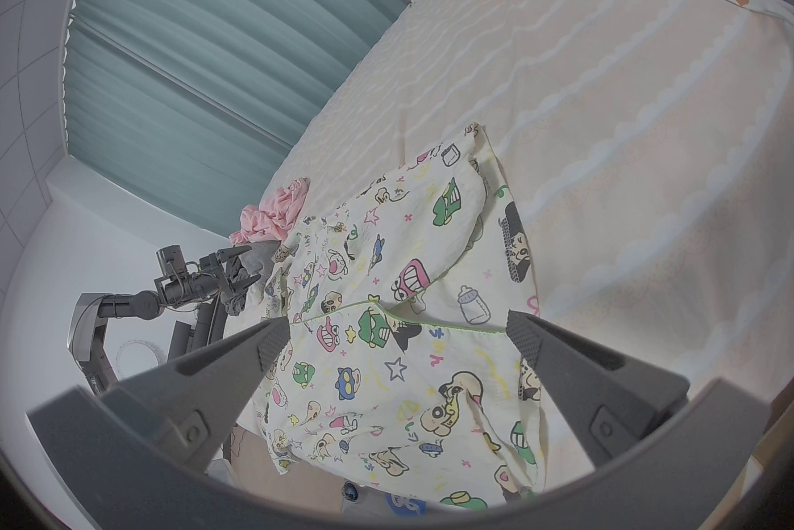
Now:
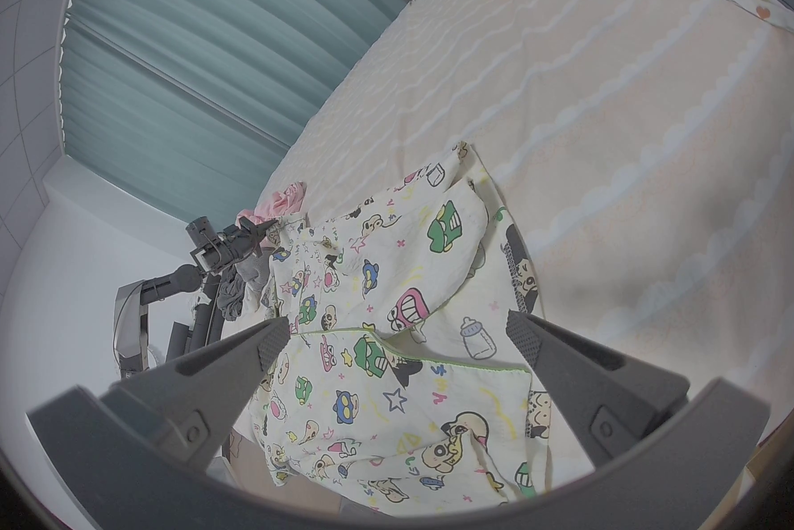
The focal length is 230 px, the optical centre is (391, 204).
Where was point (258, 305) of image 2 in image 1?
[262, 297]
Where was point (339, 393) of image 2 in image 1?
[341, 370]
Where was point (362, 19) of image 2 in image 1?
[363, 21]
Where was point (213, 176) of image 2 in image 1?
[216, 176]
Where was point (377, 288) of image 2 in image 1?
[383, 261]
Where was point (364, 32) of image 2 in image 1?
[365, 34]
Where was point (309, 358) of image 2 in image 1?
[312, 342]
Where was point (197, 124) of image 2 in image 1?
[201, 125]
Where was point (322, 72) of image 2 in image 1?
[324, 73]
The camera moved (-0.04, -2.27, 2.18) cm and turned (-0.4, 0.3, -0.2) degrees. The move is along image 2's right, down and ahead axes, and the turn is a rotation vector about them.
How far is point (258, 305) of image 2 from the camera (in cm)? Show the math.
In image 1: (262, 297)
Lens distortion: too large to triangulate
Estimated depth ≈ 58.9 cm
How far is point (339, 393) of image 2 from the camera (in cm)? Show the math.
In image 1: (341, 370)
Lens distortion: too large to triangulate
Estimated depth ≈ 22.9 cm
